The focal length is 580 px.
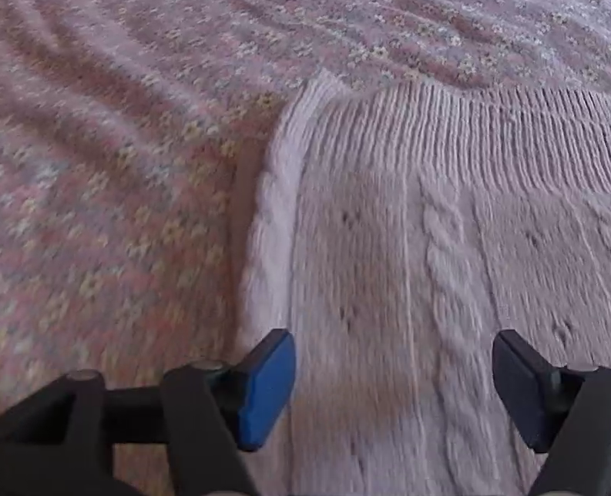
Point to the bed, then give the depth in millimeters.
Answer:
(77, 51), 341 millimeters

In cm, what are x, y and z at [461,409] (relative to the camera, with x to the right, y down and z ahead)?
(5.3, 5.7, 18.8)

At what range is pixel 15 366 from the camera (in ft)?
0.664

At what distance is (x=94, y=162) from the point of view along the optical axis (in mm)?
276

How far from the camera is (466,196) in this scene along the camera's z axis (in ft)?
0.823

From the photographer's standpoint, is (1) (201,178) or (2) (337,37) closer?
(1) (201,178)

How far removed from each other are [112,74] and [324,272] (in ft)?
0.633

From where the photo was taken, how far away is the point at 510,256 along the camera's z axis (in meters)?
0.228

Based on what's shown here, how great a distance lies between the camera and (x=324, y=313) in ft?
0.697

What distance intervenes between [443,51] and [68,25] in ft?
0.886

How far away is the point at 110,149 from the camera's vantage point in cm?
27.4

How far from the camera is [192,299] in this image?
22.4 centimetres

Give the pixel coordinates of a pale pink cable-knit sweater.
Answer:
[579, 250]

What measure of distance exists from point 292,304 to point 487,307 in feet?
0.242

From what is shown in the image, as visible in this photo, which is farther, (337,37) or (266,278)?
(337,37)

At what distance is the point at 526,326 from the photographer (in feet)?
0.658

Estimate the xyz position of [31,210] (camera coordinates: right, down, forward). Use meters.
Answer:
(-0.135, -0.015, 0.257)

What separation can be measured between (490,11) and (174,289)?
1.020ft

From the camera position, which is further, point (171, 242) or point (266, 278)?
point (171, 242)
